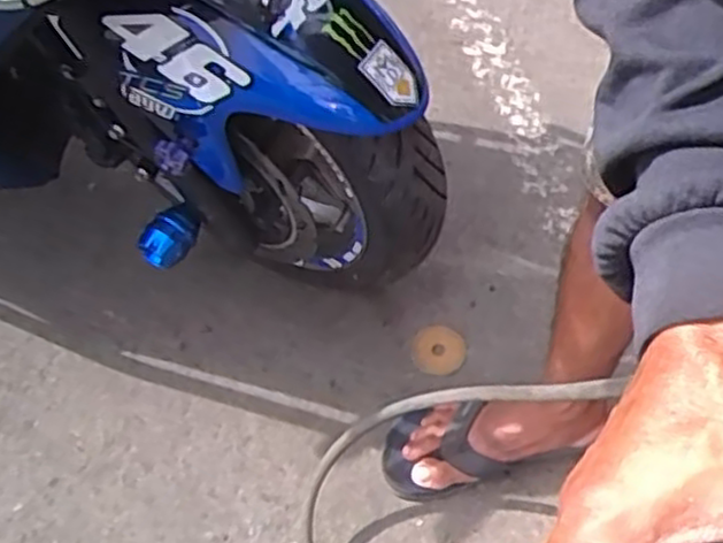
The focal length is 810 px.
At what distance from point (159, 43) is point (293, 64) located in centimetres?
13.2

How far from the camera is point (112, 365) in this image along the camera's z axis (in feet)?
3.29

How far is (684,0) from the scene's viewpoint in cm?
31.5

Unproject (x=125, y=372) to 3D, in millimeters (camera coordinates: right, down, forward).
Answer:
(-290, 124, 997)

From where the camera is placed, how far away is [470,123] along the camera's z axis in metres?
1.27

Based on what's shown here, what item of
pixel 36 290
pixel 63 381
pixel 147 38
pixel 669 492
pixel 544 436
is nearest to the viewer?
pixel 669 492

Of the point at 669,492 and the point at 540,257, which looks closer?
the point at 669,492

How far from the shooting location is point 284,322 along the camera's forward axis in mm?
1032

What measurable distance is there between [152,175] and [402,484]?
0.43 m

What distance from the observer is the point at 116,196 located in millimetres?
1264

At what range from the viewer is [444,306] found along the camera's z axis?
41.46 inches

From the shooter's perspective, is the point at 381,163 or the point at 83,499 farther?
the point at 83,499

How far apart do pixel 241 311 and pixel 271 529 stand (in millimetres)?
299

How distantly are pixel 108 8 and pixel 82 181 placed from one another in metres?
0.52

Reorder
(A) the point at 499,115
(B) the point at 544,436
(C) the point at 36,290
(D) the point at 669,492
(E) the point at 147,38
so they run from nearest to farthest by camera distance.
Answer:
(D) the point at 669,492, (E) the point at 147,38, (B) the point at 544,436, (C) the point at 36,290, (A) the point at 499,115

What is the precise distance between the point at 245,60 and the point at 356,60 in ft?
0.41

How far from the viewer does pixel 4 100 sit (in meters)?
0.82

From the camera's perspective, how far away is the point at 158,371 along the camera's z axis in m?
1.00

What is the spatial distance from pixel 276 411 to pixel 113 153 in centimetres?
34.9

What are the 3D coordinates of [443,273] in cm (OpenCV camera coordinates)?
(10.8, 0.2, 108.3)

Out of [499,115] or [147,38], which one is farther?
[499,115]

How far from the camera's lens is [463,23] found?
1.44 m

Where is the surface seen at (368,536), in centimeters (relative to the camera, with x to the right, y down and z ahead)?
(0.7, 28.4, 87.8)
